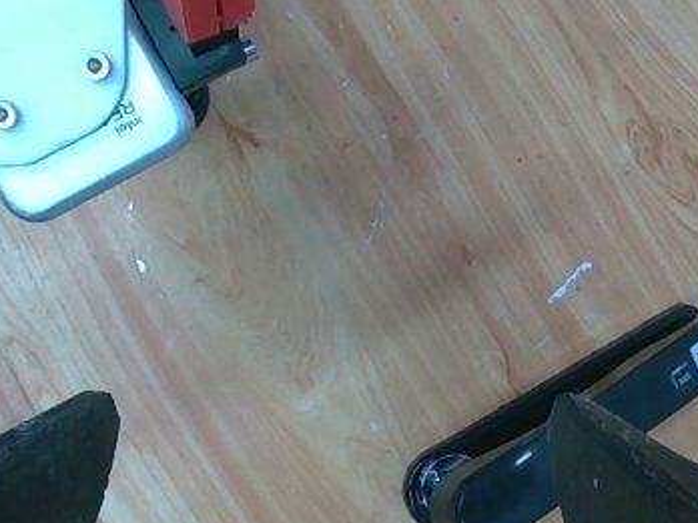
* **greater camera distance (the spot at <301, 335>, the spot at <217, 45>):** the spot at <301, 335>
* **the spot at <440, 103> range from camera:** 35.4 centimeters
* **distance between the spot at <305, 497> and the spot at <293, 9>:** 21.6 centimeters
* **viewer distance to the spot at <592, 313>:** 34.4 centimeters
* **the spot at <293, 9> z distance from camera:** 35.7 centimeters
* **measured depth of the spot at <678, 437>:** 33.7 centimeters
